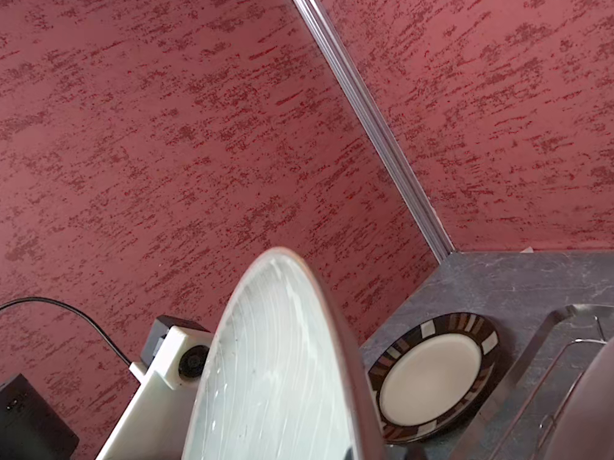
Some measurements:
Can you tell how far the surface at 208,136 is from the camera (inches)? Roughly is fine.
around 30 in

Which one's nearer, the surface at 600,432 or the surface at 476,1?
the surface at 600,432

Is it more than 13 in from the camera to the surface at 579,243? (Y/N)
Y

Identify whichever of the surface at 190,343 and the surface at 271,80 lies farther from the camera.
the surface at 271,80

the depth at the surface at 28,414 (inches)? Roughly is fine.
around 11 in

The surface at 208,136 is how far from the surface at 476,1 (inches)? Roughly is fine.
around 19 in

